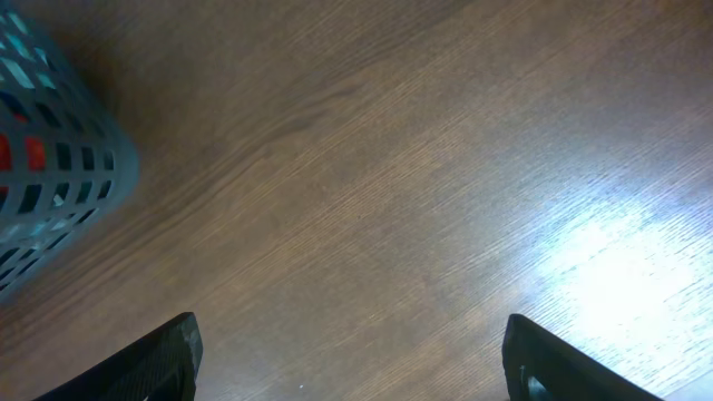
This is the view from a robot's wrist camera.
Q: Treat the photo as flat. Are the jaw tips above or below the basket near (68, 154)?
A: The jaw tips appear below the basket near (68, 154) in the photo.
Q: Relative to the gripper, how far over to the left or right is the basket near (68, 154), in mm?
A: It's 196 mm to the left.
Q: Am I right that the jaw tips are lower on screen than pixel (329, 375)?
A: No.
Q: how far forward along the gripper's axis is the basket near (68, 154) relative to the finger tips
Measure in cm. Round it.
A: Around 16 cm forward.
